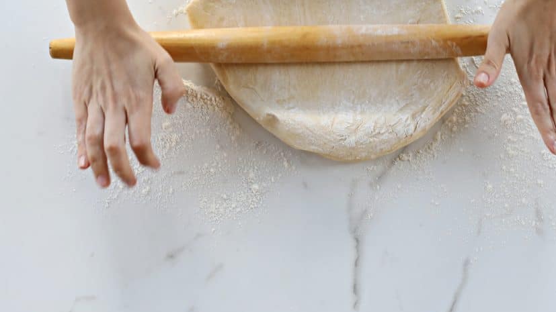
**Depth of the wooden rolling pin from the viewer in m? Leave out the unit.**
0.711

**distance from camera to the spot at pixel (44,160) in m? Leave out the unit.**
0.765

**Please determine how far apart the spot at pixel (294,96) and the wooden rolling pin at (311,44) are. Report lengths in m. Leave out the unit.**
0.064

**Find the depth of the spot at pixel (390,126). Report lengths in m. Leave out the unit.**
0.726

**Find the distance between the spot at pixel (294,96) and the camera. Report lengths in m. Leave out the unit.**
0.739

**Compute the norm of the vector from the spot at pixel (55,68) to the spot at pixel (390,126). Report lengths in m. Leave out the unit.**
0.386

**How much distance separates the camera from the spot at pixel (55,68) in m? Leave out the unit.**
0.777

